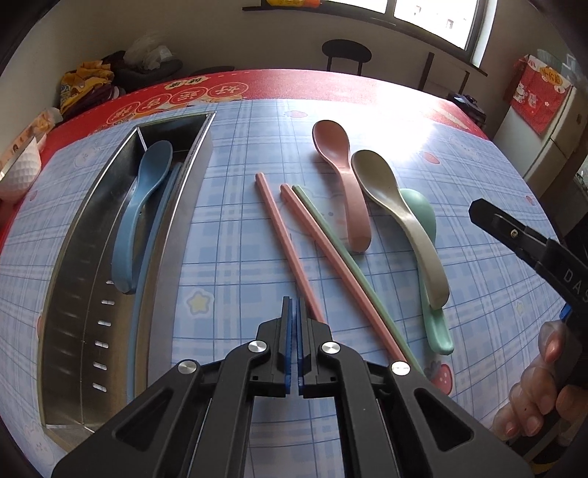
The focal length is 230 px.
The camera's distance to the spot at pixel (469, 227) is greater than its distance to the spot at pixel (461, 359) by 66 mm.
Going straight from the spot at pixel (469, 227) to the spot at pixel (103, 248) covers 340 mm.
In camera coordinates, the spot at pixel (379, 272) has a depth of 147 mm.
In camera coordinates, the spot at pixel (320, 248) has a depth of 153 mm.
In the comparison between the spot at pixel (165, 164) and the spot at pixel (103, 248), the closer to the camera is the spot at pixel (103, 248).
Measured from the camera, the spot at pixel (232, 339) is 118 mm away.
